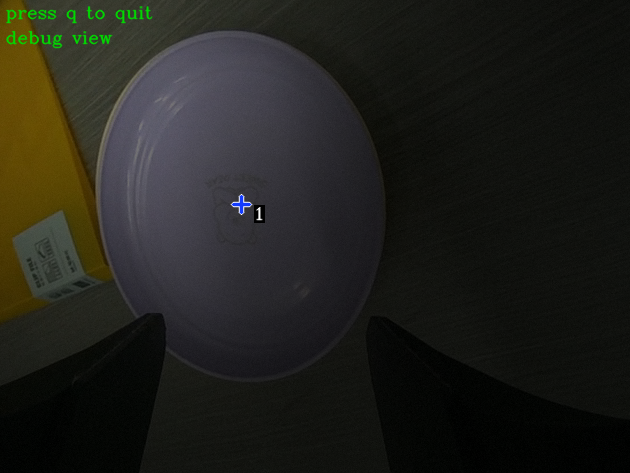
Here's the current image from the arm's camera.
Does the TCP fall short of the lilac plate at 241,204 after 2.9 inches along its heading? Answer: yep
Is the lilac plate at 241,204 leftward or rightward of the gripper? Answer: left
